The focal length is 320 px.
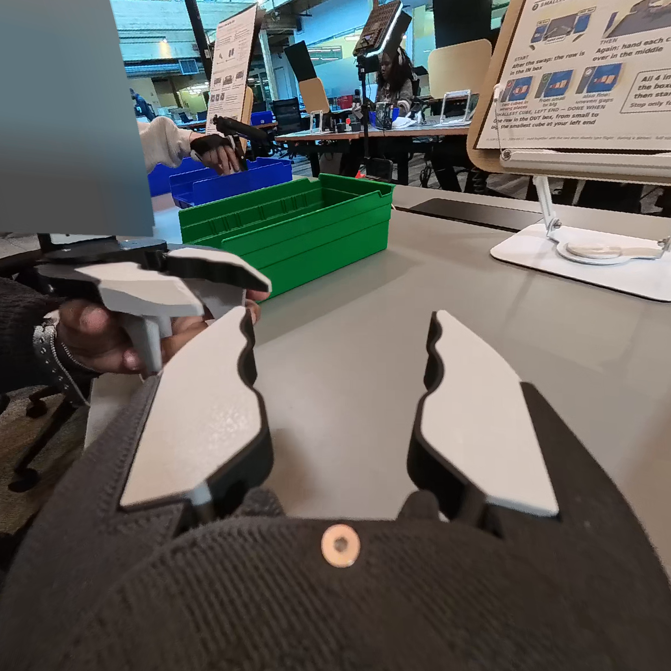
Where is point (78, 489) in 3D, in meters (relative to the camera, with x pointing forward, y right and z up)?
(0.063, -0.050, -0.030)

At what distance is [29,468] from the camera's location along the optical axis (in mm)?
1150

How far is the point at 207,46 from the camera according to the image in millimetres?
1517

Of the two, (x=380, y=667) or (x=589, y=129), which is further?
(x=589, y=129)

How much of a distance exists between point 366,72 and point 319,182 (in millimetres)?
1611

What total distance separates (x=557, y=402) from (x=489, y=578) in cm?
26.2

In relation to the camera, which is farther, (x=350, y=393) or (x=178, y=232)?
(x=178, y=232)

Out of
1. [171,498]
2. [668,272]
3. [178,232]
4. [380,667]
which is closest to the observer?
[380,667]

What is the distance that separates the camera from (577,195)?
2.02 meters

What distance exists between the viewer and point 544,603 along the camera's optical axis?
0.149 ft

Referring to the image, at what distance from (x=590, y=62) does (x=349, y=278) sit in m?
0.35

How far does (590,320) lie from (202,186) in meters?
0.81

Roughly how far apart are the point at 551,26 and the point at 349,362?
17.07 inches

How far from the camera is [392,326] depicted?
367 millimetres

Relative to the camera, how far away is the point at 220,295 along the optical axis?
0.23 m

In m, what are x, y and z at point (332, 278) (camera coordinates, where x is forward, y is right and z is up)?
(0.480, -0.005, 0.088)

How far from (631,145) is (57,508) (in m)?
0.46

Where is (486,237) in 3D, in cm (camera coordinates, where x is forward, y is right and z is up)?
(53.3, 25.9, 17.0)

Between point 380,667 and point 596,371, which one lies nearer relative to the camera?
point 380,667

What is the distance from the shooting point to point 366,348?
34.1 centimetres

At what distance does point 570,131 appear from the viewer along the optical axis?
0.33m

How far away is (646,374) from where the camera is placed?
0.873 ft

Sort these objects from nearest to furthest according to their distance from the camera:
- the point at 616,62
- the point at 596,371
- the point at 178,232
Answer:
the point at 596,371
the point at 616,62
the point at 178,232
